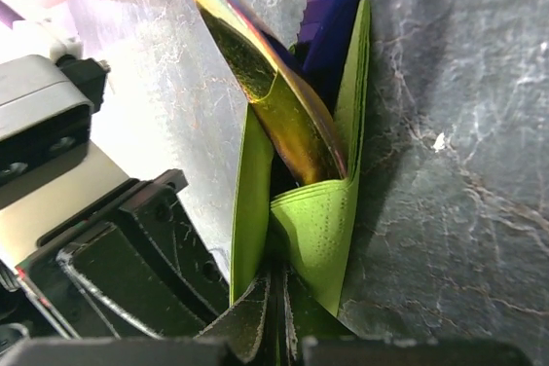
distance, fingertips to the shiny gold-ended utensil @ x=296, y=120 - 2.8 in.
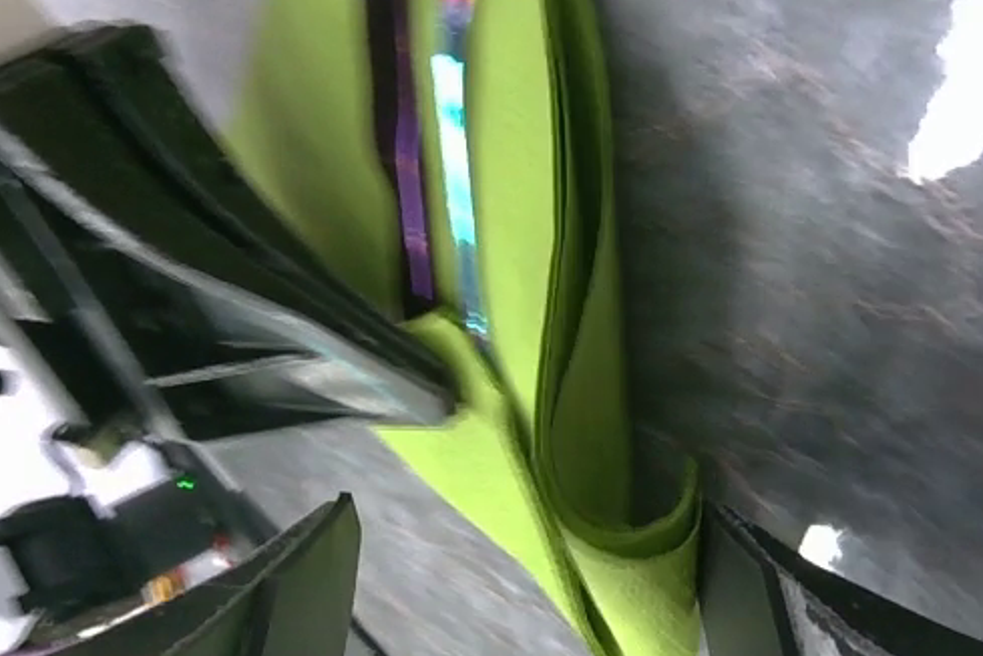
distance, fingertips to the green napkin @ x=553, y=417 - 0.8 in.
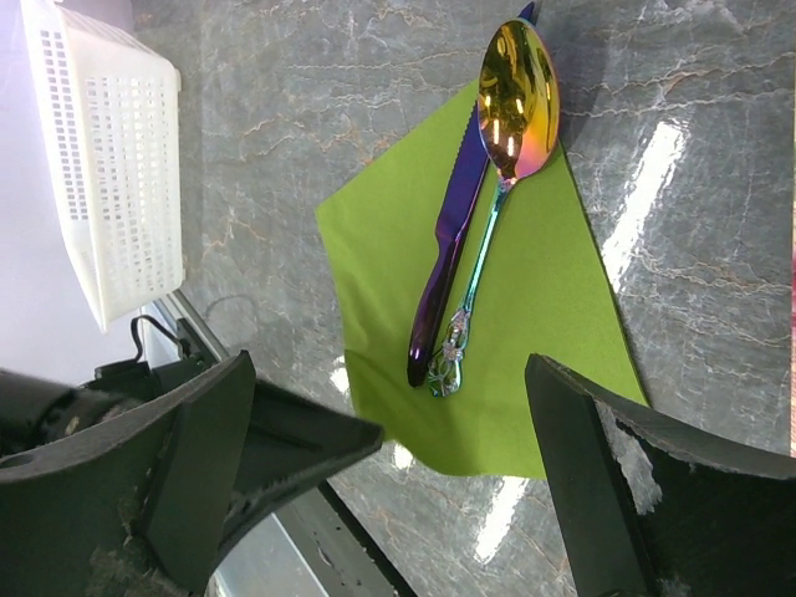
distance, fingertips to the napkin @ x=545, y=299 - 4.5 in.
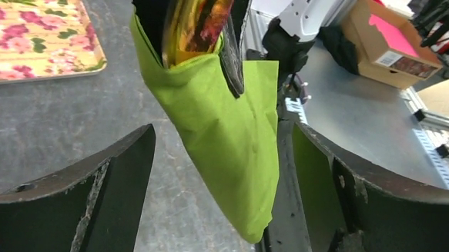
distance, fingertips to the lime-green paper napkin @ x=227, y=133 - 1.1 in.
